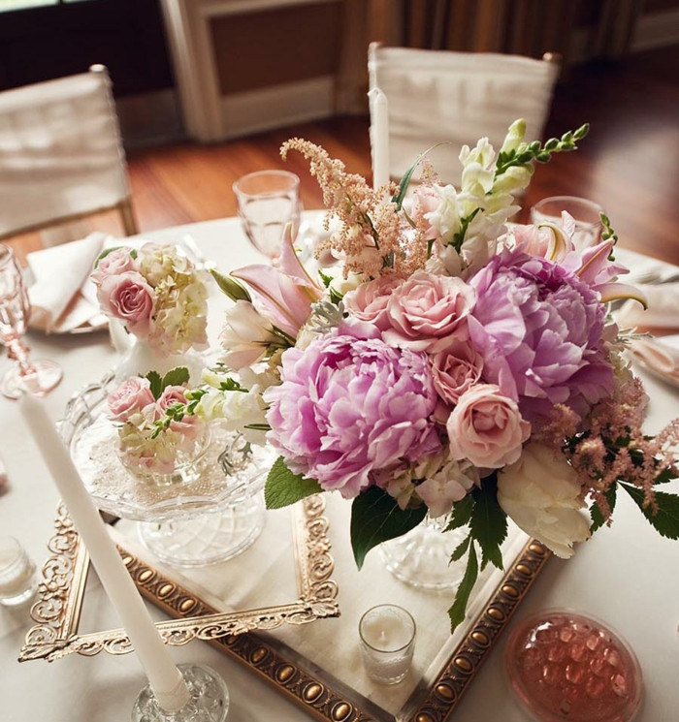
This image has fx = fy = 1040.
3D dist the white napkin located at [66, 287] to the pink flower arrangement in small vase located at [153, 303]:
0.371 metres.
depth offset the white napkin located at [66, 287] relative to the point at [516, 321]:
0.559 metres.
greater camera distance (the point at [53, 338], the pink flower arrangement in small vase located at [153, 303]):
The point at [53, 338].
the wine glass located at [268, 207] to the small glass vase located at [180, 467] dist:
0.408 metres.
range the point at [53, 338] to the point at [352, 266]:
0.608 metres.
the wine glass located at [268, 207] z distance from camera:
1.338 metres.
